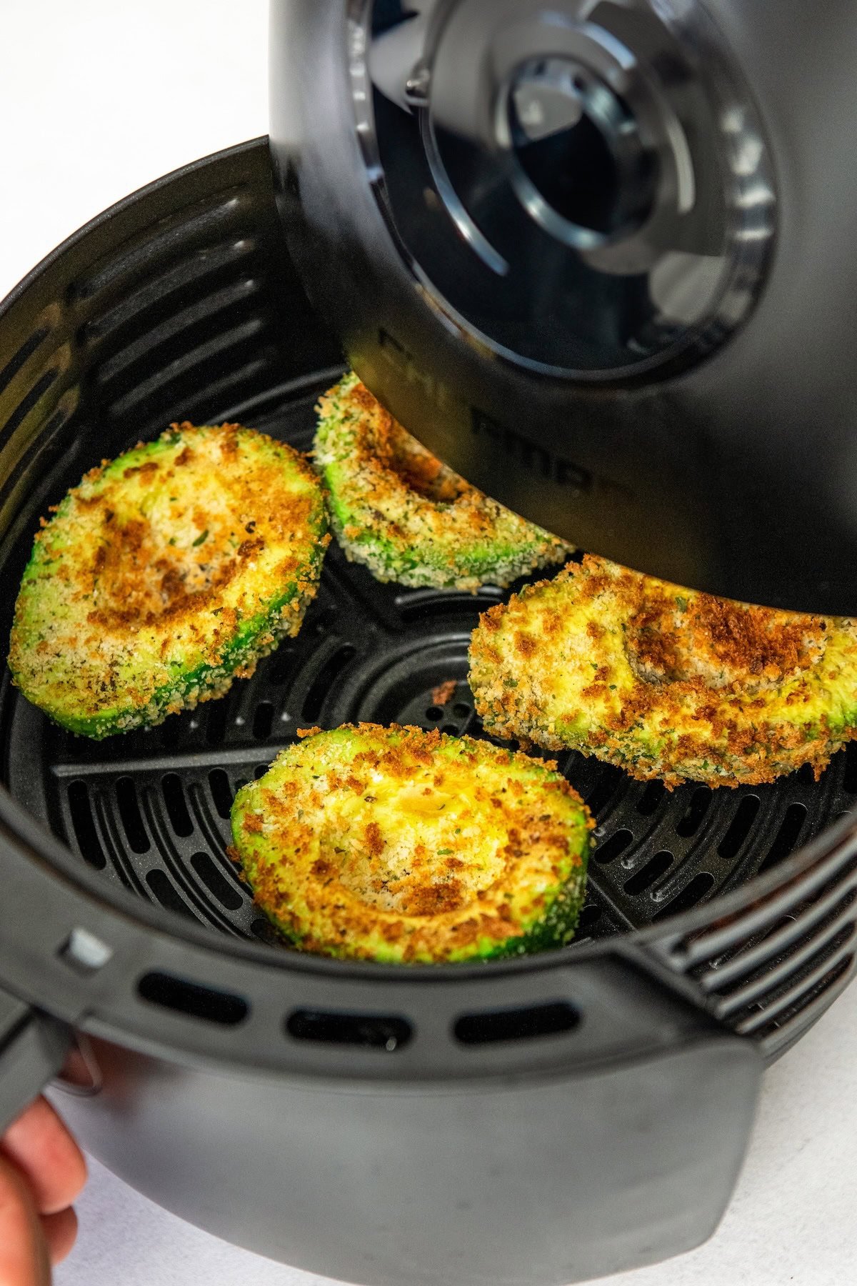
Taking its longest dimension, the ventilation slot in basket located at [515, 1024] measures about 2.7 cm.
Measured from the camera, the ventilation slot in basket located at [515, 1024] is 42.7 cm away.
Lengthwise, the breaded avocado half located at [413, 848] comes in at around 8.5 cm.
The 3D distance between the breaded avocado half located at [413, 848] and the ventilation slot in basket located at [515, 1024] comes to 6.7 cm.
